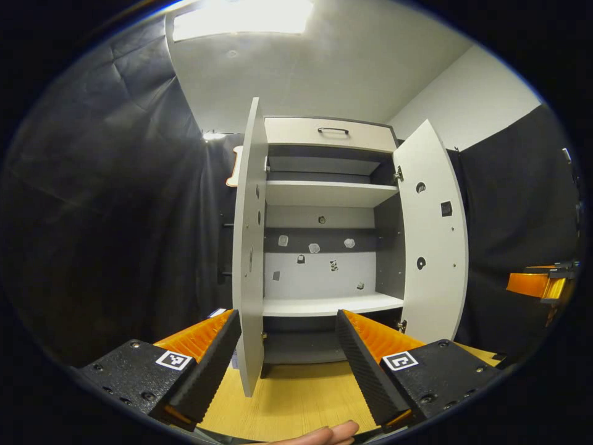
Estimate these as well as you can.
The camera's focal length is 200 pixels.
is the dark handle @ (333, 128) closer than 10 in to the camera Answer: No
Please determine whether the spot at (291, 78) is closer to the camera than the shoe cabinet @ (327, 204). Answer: No
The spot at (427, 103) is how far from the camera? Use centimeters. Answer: It's about 114.9 cm away.
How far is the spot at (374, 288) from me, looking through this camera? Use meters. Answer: I'd estimate 0.824 m.
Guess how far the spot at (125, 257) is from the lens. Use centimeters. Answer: Its depth is about 47.5 cm.
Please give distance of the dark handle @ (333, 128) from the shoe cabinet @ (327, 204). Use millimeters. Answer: About 361 mm.
